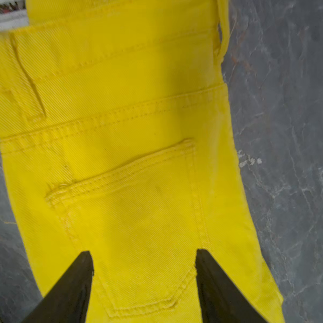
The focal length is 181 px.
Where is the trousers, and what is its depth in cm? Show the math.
Location: (116, 139)
Opposite edges: (7, 188), (234, 146)
Apparent size = √((234 − 7)² + (188 − 146)²) = 231 px
Actual size ≈ 19.8 cm
Depth = focal length × actual size / apparent size = 181 × 19.8 / 231 = 15.5 cm
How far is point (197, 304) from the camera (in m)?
0.186
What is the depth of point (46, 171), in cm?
14.1
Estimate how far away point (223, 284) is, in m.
0.070
